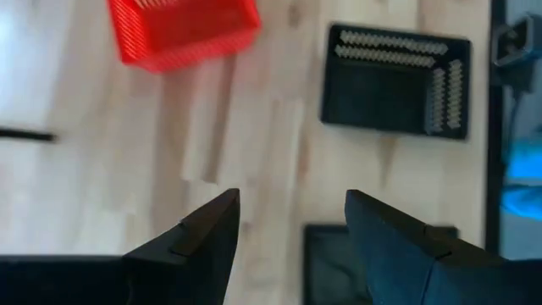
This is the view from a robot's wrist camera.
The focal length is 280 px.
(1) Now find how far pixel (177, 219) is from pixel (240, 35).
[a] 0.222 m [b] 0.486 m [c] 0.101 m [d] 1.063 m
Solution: [a]
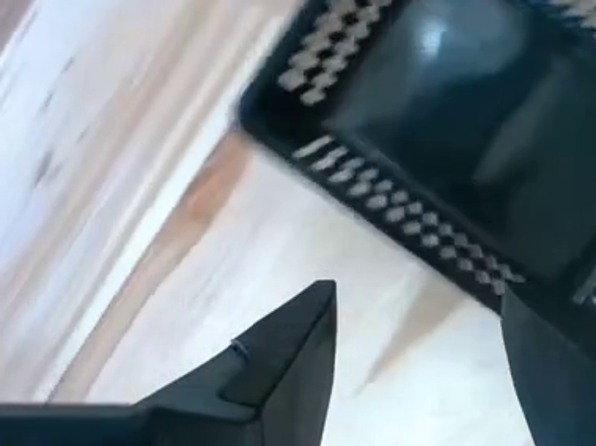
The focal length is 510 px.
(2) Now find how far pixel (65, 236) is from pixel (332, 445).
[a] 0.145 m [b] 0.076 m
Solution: [a]
